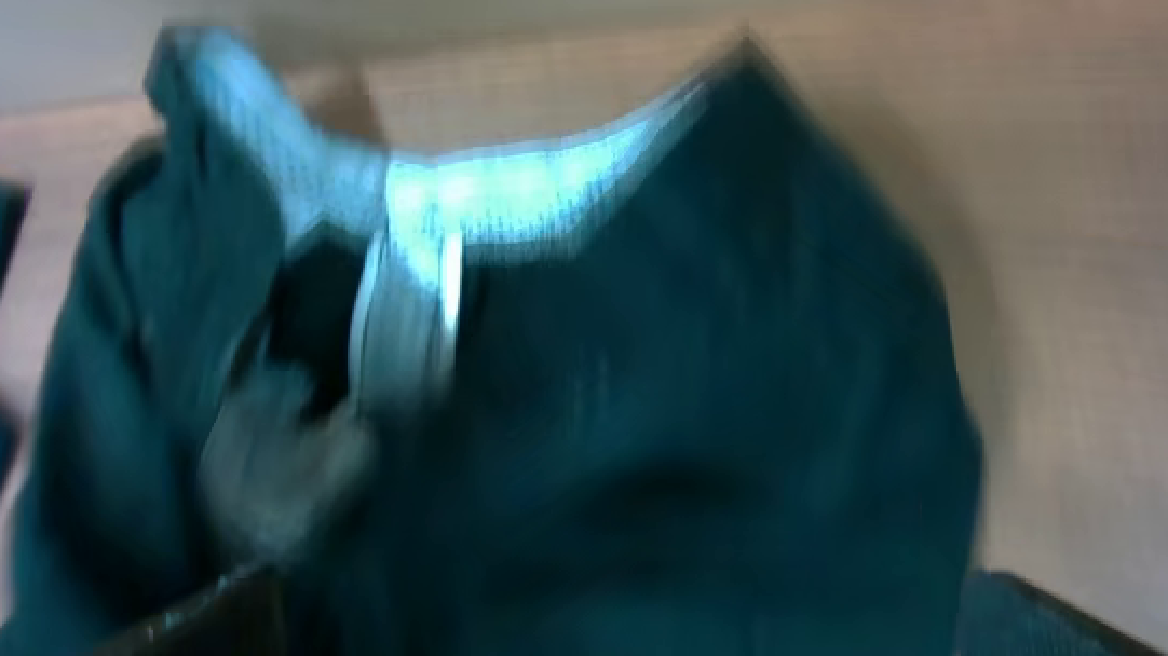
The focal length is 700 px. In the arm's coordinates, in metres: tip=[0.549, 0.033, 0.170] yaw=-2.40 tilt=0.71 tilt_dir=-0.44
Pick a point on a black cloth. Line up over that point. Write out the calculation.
Black cloth: at (648, 549)
Where the gripper would land: (784, 539)
Gap right in the image ≈ -0.051 m
Gap up in the image ≈ -0.005 m
Image right, in the arm's axes = (cos(yaw), sin(yaw)) = (cos(-2.40), sin(-2.40)) = (-0.737, -0.675)
Image up, in the arm's axes = (-sin(yaw), cos(yaw)) = (0.675, -0.737)
Move = gap right · image right + gap up · image up = -0.051 · (-0.737, -0.675) + (-0.005) · (0.675, -0.737) = (0.034, 0.038) m
New position = tip + move = (0.549, 0.033) + (0.034, 0.038) = (0.583, 0.071) m
Distance to move = √(0.034² + 0.038²) = 0.051 m
Lined up to begin with (within 0.02 m)? 0.051 ≥ 0.02, so no
